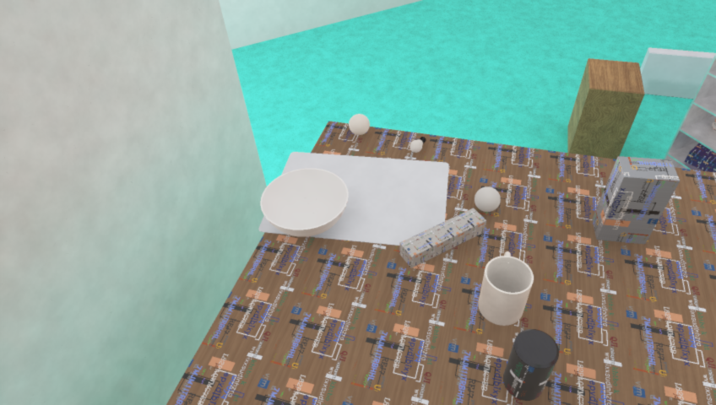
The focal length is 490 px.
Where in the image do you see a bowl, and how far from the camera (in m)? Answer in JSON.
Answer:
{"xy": [305, 202], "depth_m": 1.164}

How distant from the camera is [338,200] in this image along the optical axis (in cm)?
113.1

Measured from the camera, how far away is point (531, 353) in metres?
0.742

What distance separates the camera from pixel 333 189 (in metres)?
1.145

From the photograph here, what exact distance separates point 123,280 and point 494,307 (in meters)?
0.789

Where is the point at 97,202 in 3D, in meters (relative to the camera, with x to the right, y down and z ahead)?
(-0.516, -0.001, 0.972)

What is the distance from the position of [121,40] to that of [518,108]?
2.188 metres

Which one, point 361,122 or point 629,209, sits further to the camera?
point 361,122

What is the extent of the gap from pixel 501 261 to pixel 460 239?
149 mm

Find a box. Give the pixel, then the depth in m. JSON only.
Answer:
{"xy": [634, 199], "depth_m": 0.950}

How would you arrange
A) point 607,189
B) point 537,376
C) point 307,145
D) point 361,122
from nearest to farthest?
1. point 537,376
2. point 607,189
3. point 361,122
4. point 307,145

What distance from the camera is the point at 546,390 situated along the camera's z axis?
2.701 ft

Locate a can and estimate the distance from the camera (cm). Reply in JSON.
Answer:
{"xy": [530, 364], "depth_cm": 73.2}

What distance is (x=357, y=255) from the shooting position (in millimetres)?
1051

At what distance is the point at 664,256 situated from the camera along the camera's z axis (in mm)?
1004

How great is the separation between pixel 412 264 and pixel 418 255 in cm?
2.5

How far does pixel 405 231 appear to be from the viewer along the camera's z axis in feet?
3.576

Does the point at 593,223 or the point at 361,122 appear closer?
the point at 593,223

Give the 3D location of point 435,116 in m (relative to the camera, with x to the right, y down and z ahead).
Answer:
(0.420, -0.466, 2.669)

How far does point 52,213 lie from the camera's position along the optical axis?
2.871ft
